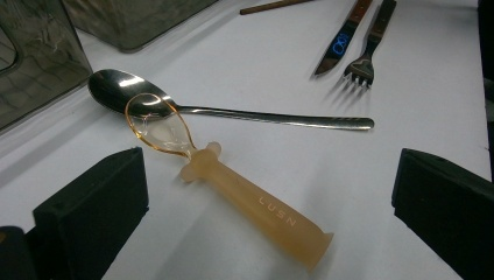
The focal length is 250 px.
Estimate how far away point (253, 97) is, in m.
0.184
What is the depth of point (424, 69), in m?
0.233
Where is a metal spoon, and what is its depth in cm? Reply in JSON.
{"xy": [113, 84], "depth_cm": 14.9}
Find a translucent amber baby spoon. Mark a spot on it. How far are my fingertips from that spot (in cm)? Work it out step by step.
Where the fingertips would meet: pixel (268, 156), depth ≈ 11.4 cm
Translucent amber baby spoon: pixel (160, 128), depth ≈ 15.6 cm
Forward = object depth − fingertip depth = 15.6 − 11.4 = 4.2 cm
Right of the fingertips ≈ -6.3 cm
Down from the fingertips ≈ -1.4 cm
Distance = √(forward² + right² + down²) = √(4.2² + (-6.3)² + (-1.4)²) = 7.7 cm
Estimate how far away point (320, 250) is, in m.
0.108
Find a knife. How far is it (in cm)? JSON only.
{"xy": [337, 49], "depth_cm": 23.0}
